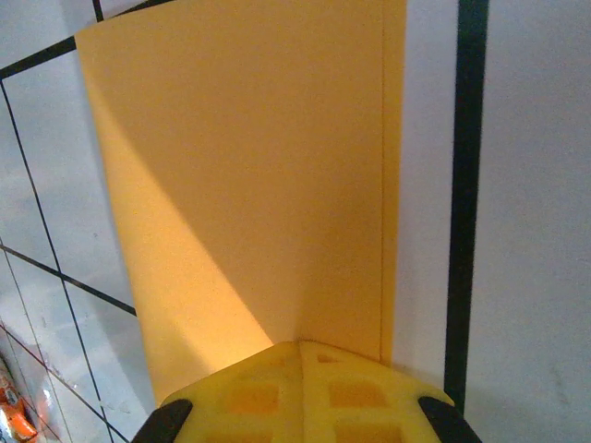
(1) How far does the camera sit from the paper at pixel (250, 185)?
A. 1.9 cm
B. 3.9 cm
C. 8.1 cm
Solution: C. 8.1 cm
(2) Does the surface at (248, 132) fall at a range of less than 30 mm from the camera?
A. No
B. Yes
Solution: A. No
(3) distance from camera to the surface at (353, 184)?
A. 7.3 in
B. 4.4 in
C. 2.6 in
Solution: C. 2.6 in
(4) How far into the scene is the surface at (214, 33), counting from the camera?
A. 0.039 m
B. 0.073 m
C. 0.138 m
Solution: B. 0.073 m
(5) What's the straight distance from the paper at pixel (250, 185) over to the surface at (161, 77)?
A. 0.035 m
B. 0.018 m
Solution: A. 0.035 m
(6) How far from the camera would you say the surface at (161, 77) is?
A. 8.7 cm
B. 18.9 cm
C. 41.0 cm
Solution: A. 8.7 cm
